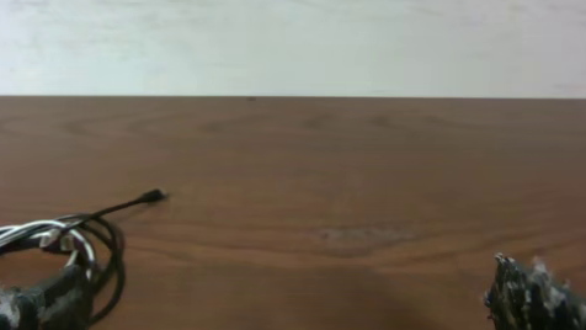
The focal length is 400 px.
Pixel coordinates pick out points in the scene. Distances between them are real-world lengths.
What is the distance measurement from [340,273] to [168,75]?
1.373ft

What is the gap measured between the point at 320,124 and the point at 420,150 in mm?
130

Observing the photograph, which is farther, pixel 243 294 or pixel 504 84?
pixel 504 84

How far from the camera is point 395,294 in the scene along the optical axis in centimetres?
29.8

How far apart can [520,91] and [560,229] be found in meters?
0.291

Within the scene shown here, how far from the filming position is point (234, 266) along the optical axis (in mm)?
321

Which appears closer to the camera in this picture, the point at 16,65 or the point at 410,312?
the point at 410,312

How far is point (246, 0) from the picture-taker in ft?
1.750

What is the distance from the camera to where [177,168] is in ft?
1.453

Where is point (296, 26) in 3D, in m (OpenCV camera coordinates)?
(0.004, -0.190, 0.548)

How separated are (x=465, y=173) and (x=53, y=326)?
0.424m

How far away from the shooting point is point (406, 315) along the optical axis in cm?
28.2

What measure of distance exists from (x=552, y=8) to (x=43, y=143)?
0.675 m

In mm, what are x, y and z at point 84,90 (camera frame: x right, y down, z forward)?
(-325, -116, 611)

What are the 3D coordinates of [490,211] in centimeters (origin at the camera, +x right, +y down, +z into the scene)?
(18.5, 4.3, 37.8)

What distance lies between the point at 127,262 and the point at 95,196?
0.360ft

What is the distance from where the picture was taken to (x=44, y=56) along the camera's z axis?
1.925 ft

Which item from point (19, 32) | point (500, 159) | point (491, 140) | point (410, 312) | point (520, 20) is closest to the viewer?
point (410, 312)

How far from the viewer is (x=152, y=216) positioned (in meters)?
0.375

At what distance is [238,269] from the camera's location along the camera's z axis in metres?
0.320

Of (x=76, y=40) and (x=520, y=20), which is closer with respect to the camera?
(x=520, y=20)

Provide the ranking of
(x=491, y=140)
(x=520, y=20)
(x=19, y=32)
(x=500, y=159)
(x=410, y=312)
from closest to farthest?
(x=410, y=312) → (x=500, y=159) → (x=491, y=140) → (x=520, y=20) → (x=19, y=32)

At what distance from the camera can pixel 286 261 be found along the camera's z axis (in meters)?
0.326
